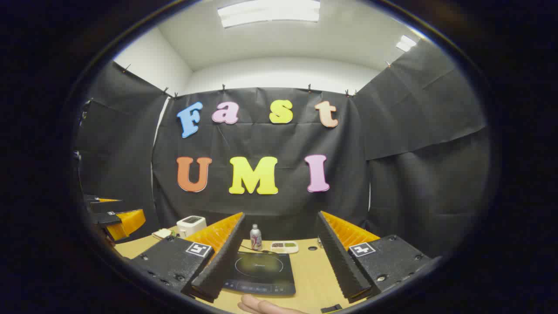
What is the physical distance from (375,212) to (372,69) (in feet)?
10.830

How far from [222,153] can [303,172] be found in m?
0.660

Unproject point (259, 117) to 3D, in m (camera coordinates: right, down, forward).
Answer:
(-0.182, -0.429, 1.172)

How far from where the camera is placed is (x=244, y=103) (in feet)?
3.935

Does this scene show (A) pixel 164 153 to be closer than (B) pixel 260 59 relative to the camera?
Yes

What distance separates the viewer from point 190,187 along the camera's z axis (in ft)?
3.120

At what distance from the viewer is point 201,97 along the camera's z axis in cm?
120.0

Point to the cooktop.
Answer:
[259,272]

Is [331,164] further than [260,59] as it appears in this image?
No

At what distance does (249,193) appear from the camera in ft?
3.309

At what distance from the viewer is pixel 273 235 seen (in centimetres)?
92.9

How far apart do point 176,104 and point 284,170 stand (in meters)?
1.466

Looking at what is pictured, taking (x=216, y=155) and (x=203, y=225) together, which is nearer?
(x=203, y=225)

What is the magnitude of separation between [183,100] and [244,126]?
905 millimetres

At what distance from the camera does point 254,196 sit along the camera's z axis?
3.293 feet

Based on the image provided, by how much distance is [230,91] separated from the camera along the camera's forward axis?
1230 mm

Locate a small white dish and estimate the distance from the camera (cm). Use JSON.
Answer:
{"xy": [284, 247], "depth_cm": 69.7}

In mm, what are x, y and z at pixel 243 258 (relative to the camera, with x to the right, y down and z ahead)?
(-174, 532, 496)

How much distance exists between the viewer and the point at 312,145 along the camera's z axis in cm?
110.5
